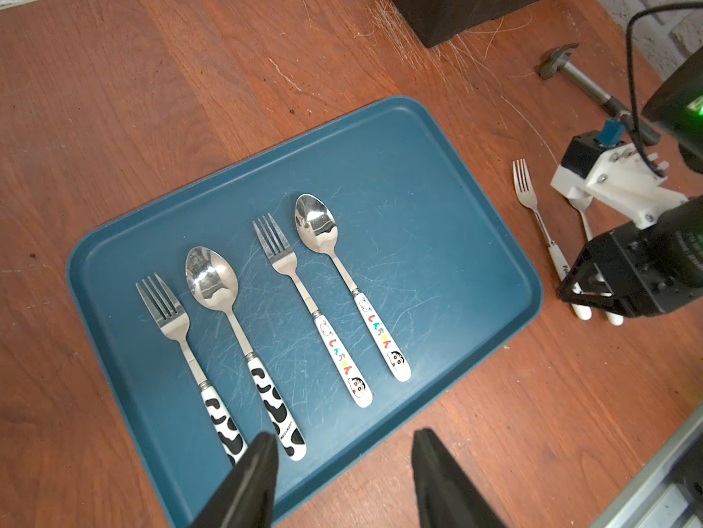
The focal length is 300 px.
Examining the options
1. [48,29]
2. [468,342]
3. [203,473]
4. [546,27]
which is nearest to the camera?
[203,473]

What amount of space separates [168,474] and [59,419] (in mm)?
94

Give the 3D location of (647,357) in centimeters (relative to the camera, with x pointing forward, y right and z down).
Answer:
(31.0, 31.2, 9.2)

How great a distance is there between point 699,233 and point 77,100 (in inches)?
20.99

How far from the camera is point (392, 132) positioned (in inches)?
12.91

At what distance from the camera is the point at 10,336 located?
23.3 cm

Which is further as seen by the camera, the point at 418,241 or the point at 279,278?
the point at 418,241

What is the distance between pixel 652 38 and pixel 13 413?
84.2 centimetres

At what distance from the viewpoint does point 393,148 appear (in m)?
0.322

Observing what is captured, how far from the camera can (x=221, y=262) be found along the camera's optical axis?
248 millimetres

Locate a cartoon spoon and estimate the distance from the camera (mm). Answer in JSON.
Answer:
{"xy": [318, 223], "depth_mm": 269}

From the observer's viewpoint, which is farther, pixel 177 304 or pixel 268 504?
pixel 177 304

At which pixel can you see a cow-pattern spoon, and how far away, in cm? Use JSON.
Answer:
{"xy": [210, 278], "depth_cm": 24.3}

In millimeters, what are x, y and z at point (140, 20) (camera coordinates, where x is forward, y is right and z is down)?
(322, -229, -249)

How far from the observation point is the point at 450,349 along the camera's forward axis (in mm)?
278

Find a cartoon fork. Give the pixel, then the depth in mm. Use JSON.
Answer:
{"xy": [280, 255], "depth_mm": 271}

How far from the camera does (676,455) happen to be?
0.288 meters

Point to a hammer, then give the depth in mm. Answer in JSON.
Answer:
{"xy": [572, 68], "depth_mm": 386}

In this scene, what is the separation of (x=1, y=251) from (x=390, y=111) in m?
0.383

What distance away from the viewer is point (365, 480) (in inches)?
9.65

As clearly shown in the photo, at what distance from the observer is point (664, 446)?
290 mm

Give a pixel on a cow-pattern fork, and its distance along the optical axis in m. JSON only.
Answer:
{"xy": [170, 315], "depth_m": 0.247}
